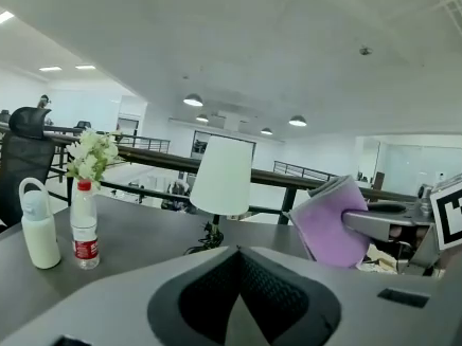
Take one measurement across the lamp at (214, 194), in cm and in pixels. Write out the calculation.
Actual size: about 13.8 cm
Edges: (191, 193), (248, 197)
Size in pixels = sqrt((248 - 191)^2 + (197 - 193)^2) = 57 px
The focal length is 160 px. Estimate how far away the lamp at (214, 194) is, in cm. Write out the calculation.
Distance = focal length * actual size / size in pixels = 160 * 13.8 / 57 = 38.7 cm
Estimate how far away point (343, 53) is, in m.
2.443
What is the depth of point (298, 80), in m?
3.775
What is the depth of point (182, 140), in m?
7.374
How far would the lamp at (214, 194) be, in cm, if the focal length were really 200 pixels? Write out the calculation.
Distance = focal length * actual size / size in pixels = 200 * 13.8 / 57 = 48.4 cm
